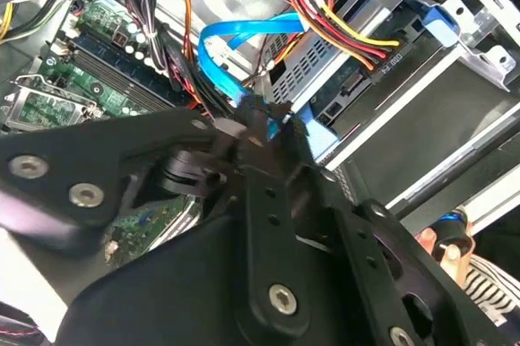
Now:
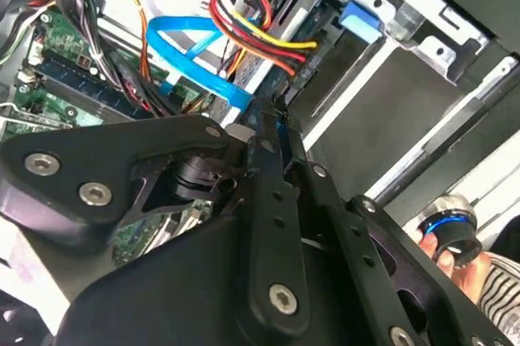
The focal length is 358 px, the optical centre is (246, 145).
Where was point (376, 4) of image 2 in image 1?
[458, 12]
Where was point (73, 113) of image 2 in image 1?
[98, 90]
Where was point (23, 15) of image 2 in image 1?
out of view
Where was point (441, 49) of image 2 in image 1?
[504, 58]
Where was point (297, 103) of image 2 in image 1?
[364, 97]
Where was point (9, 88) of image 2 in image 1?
[33, 59]
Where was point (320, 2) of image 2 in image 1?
[398, 5]
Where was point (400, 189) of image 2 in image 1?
[448, 181]
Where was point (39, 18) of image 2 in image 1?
out of view
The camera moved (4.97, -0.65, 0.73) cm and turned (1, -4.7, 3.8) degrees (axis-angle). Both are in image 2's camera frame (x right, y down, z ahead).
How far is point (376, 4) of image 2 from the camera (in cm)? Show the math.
In image 1: (458, 12)
Lens distortion: small
Without the rotation = (458, 12) rotated by (-1, 4.7, -3.8) degrees = (488, -3)
Parallax in x = 488 - 376 = 112 px
Pixels from centre = 488 - 246 = 242 px
Depth = (focal length × move right - pixels from centre × move ahead) / parallax = (358 × 4.97 - 242 × 0.73) / 112 = (1779.26 - 176.66) / 112 = 1602.6 / 112 = 14.3 cm
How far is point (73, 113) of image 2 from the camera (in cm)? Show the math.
In image 1: (98, 90)
Lens distortion: small
Without the rotation = (98, 90) rotated by (-1, 4.7, -3.8) degrees = (129, 107)
Parallax in x = 129 - 73 = 56 px
Pixels from centre = 129 - 246 = -117 px
Depth = (focal length × move right - pixels from centre × move ahead) / parallax = (358 × 4.97 - (-117) × 0.73) / 56 = (1779.26 - (-85.41)) / 56 = 1864.67 / 56 = 33.3 cm
